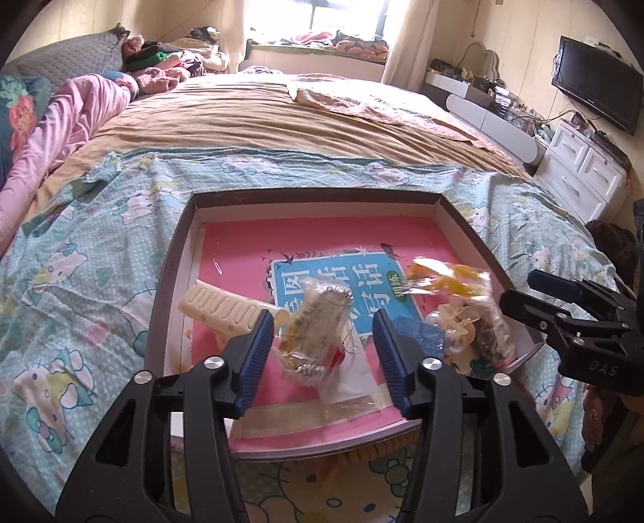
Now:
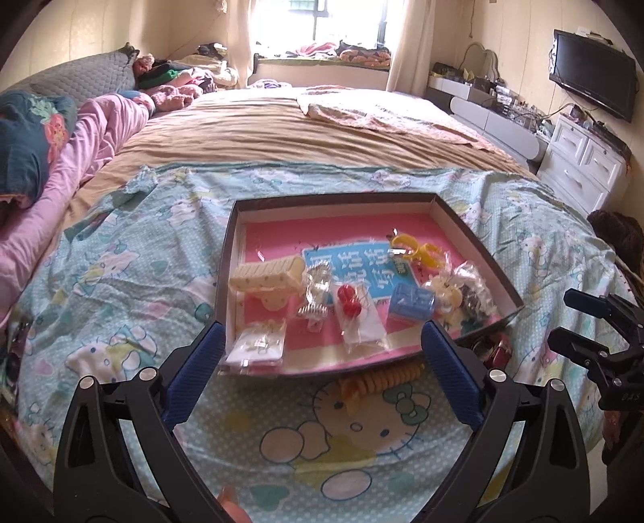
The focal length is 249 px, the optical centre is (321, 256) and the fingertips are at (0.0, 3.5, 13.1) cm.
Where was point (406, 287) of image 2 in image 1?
[408, 323]
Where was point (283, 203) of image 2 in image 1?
[253, 198]
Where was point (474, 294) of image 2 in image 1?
[490, 329]
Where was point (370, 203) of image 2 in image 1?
[362, 202]
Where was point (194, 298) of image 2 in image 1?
[133, 324]
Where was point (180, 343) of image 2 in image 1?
[116, 383]
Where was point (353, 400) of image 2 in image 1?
[330, 477]
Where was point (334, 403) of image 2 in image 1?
[306, 476]
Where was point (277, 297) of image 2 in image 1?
[233, 330]
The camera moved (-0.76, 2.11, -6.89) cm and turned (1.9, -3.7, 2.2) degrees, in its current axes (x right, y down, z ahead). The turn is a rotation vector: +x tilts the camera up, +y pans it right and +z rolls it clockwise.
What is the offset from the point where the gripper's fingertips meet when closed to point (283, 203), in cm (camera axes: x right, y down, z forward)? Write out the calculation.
In image 1: (253, 198)
Lens distortion: too large to triangulate
Estimated depth: about 31.7 cm
Right of the camera: about -5.0 cm
Down from the camera: about -7.0 cm
Offset = (right, down, depth) - fingertips = (-5.0, -7.0, 31.7) - (0.0, 3.5, 13.1) = (-5.0, -10.5, 18.6) cm
Would the fingertips close on that exact spot? no
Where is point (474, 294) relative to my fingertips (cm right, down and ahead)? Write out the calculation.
In image 1: (490, 329)
Lens distortion: too large to triangulate
Estimated depth: about 22.3 cm
Right of the camera: about 16.1 cm
Down from the camera: about 4.0 cm
Offset = (right, down, depth) - fingertips = (16.1, 4.0, 22.3) - (0.0, 3.5, 13.1) = (16.1, 0.5, 9.2) cm
Would the fingertips close on that exact spot? no
